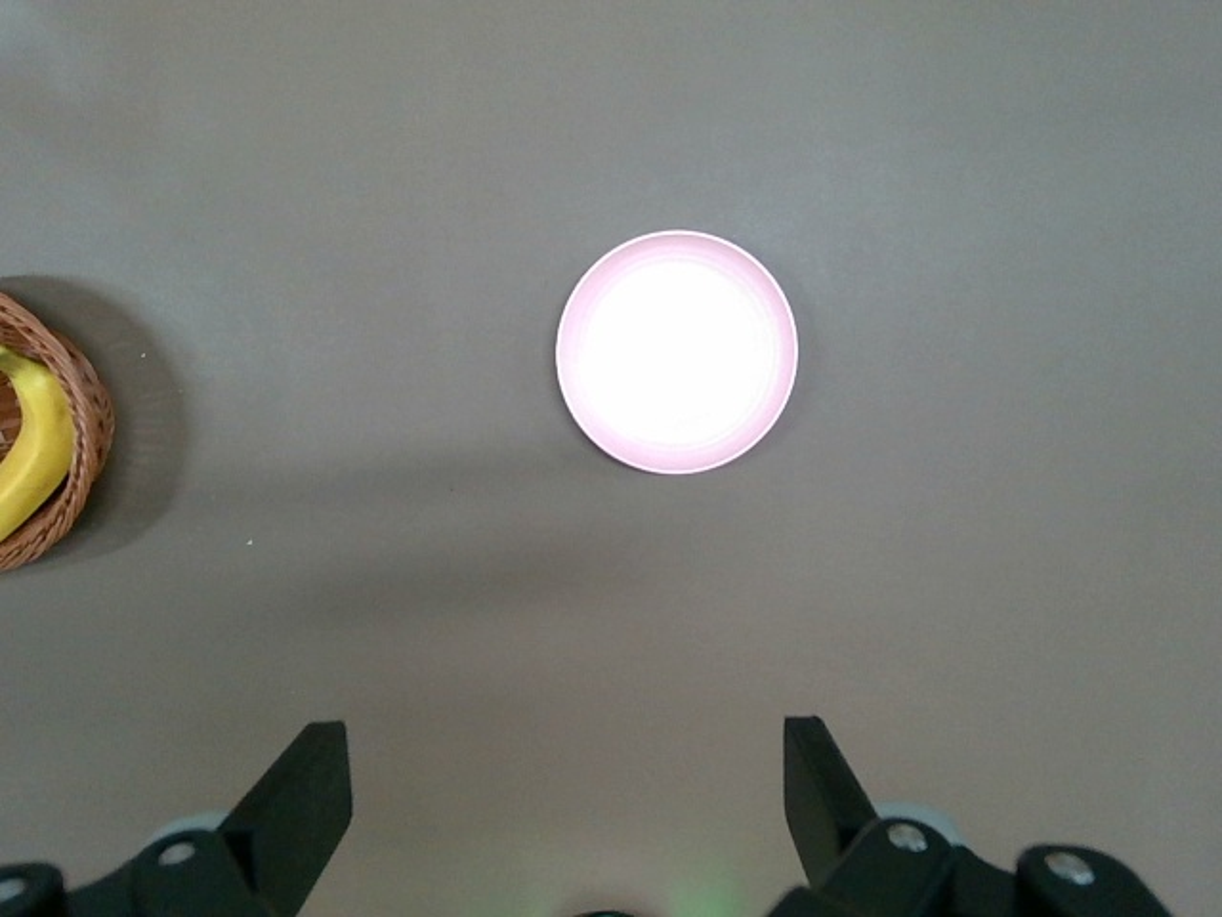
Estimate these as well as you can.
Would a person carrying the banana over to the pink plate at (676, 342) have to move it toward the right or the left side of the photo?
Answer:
right
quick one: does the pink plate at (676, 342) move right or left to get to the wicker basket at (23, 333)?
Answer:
left
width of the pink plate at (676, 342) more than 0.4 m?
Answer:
No.
